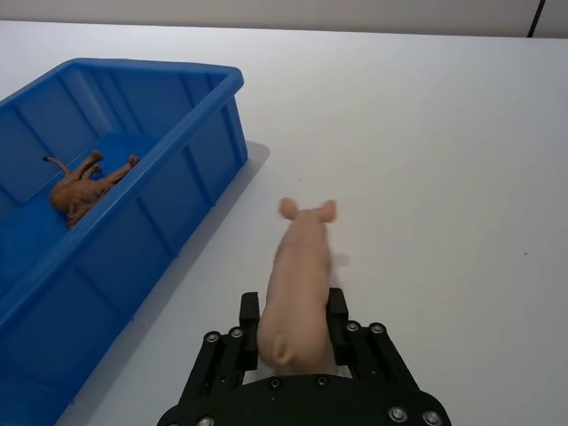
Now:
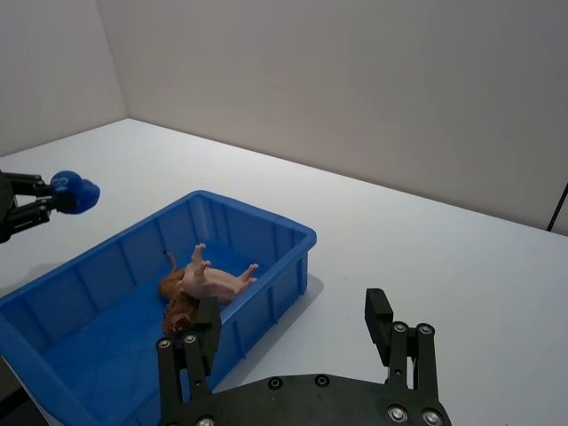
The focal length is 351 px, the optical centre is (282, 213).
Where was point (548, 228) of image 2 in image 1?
[530, 34]
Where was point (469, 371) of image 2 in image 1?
[469, 204]
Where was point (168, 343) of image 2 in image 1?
on the gripper
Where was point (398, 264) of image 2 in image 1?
[358, 108]
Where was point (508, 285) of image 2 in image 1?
[496, 102]
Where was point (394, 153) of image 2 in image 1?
out of view
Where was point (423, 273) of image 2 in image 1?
[392, 111]
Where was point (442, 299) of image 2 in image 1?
[420, 133]
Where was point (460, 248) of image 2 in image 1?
[430, 76]
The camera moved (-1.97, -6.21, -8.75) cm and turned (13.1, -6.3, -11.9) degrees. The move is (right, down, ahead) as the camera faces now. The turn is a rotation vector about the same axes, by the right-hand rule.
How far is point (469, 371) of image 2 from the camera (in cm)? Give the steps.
Same point in image 1: (469, 204)
Lens distortion: small
Without the rotation = (469, 204) rotated by (-13.1, 6.3, 11.9) degrees = (518, 335)
Disparity in x = 518 - 469 = 49 px
Pixels from centre = 518 - 282 = 236 px
Depth = (focal length · move right - pixels from centre · move ahead) / disparity = (351 · (-1.97) - 236 · (-8.75)) / 49 = (-691.47 - (-2065)) / 49 = 1373.53 / 49 = 28.0 cm
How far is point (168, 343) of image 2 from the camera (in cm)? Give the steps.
Same point in image 1: it moves with the camera, so can't triangulate
Estimated depth ≈ 14.5 cm
